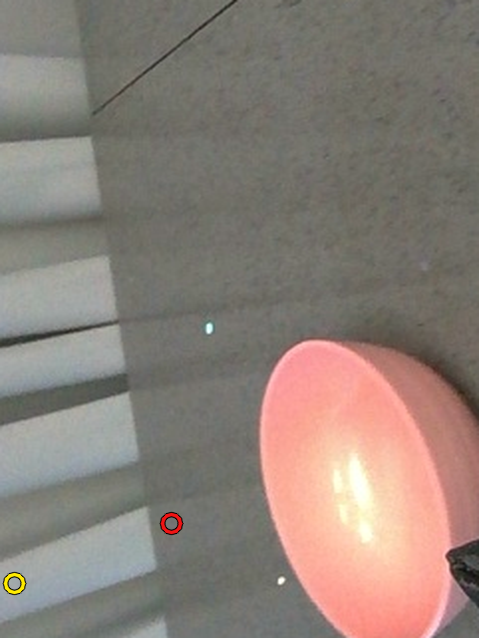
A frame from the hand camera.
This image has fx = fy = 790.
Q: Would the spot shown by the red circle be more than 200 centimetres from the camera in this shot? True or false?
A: False
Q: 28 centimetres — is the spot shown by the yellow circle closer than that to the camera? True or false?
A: False
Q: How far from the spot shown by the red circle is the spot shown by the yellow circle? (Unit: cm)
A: Around 14.1 centimetres
